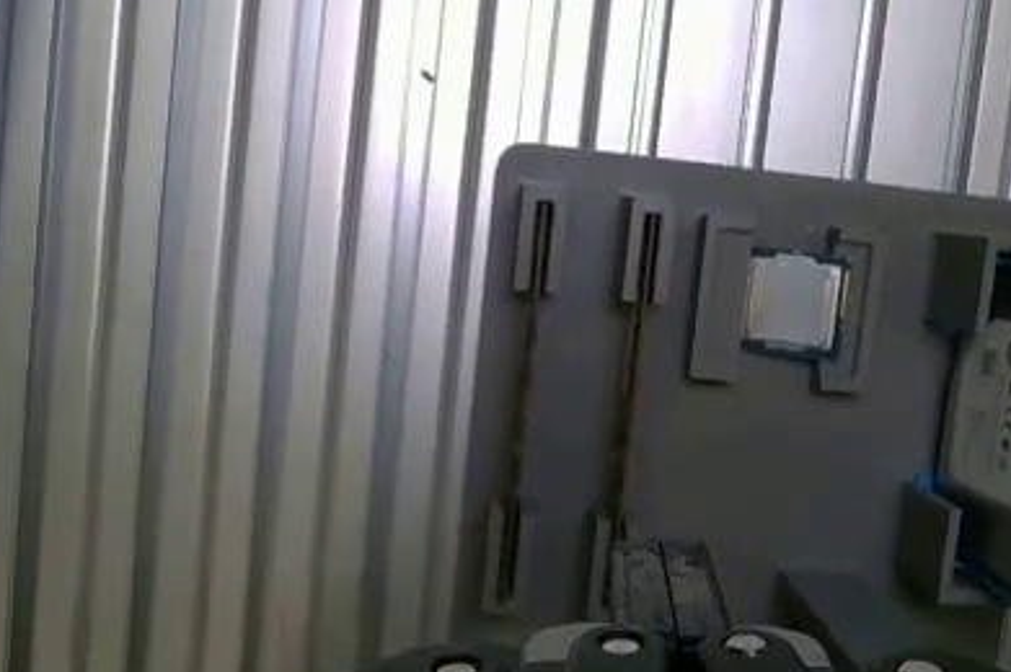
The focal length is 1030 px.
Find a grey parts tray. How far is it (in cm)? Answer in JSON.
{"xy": [717, 345], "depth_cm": 35.7}
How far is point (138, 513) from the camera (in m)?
0.358
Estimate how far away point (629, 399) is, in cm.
36.2
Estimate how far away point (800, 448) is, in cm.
37.2
